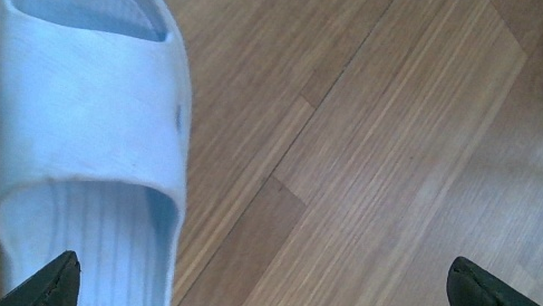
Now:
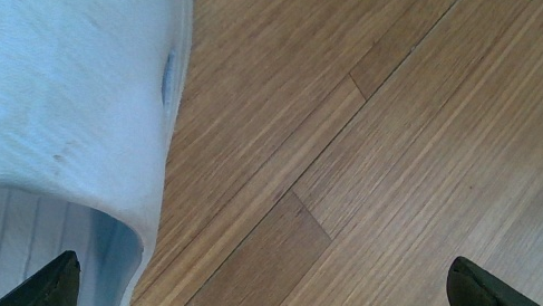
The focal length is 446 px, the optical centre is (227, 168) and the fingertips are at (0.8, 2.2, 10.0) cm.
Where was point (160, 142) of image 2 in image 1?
[179, 153]
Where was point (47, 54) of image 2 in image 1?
[121, 119]
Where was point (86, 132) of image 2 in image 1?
[144, 152]
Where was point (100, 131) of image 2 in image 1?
[150, 151]
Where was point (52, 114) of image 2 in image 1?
[129, 145]
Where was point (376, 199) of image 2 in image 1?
[335, 174]
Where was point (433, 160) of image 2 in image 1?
[375, 141]
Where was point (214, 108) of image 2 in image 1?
[212, 130]
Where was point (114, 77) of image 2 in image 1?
[152, 124]
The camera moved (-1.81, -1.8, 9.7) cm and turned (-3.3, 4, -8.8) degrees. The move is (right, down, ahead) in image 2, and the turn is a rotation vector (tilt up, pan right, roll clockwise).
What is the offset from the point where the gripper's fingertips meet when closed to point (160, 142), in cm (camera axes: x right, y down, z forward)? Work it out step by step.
Match in image 1: (179, 153)
Lens distortion: small
Without the rotation = (179, 153) rotated by (3.3, -4, 8.8) degrees = (152, 117)
Shift in y = 117 − 142 = -25 px
Pixels from centre = 117 − 168 = -51 px
Depth = (focal length × move down − pixels from centre × move ahead) / shift = (446 × (-1.8) − (-51) × 9.7) / (-25) = (-802.8 − (-494.7)) / (-25) = -308.1 / (-25) = 12.3 cm
Right of the camera = (x − centre x) × depth / focal length = (160 − 227) × 12.3 / 446 = -1.8 cm
Down from the camera = (y − centre y) × depth / focal length = (142 − 168) × 12.3 / 446 = -0.7 cm
From the fingertips = (right, down, depth) − fingertips = (-1.8, -0.7, 12.3) − (0.8, 2.2, 10.0) = (-2.6, -2.9, 2.3) cm
If I closed now, would that point be between the fingertips? no
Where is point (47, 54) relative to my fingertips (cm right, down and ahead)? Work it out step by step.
Match in image 1: (121, 119)
Lens distortion: small
Without the rotation = (121, 119) rotated by (3.3, -4, 8.8) degrees = (98, 73)
Shift in x = 98 − 47 = 51 px
Pixels from centre = 98 − 227 = -129 px
Depth = (focal length × move right − pixels from centre × move ahead) / shift = (446 × (-1.81) − (-129) × 9.7) / 51 = (-807.26 − (-1251.3)) / 51 = 444.04 / 51 = 8.7 cm
Right of the camera = (x − centre x) × depth / focal length = (47 − 227) × 8.7 / 446 = -3.5 cm
Down from the camera = (y − centre y) × depth / focal length = (54 − 168) × 8.7 / 446 = -2.2 cm
From the fingertips = (right, down, depth) − fingertips = (-3.5, -2.2, 8.7) − (0.8, 2.2, 10.0) = (-4.3, -4.4, -1.3) cm
If I closed now, would that point be between the fingertips? no
